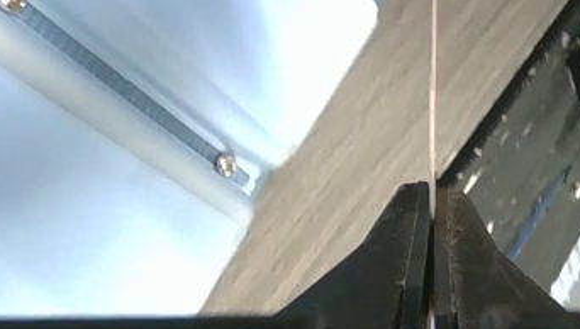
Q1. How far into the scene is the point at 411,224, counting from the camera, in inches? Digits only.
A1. 4.5

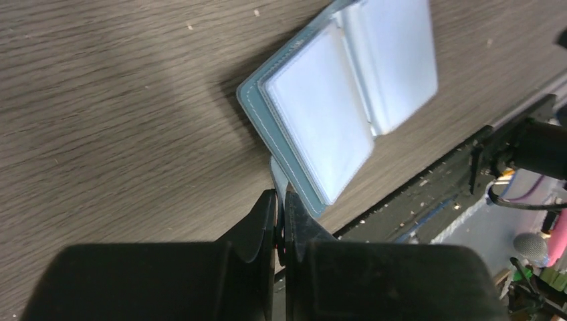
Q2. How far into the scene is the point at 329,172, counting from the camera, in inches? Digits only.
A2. 7.2

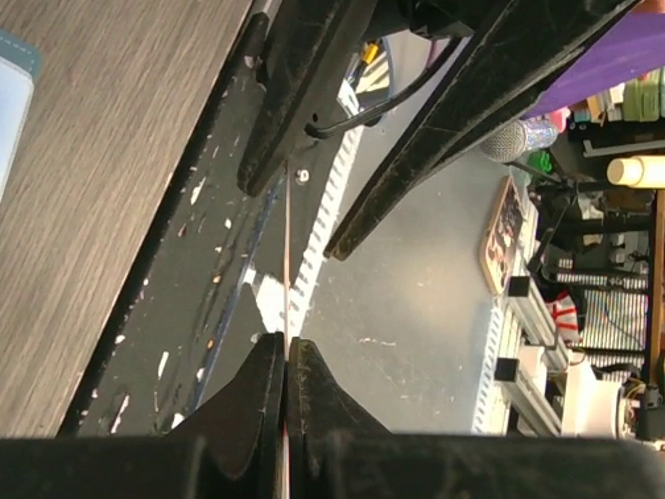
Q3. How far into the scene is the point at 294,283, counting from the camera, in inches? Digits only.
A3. 14.6

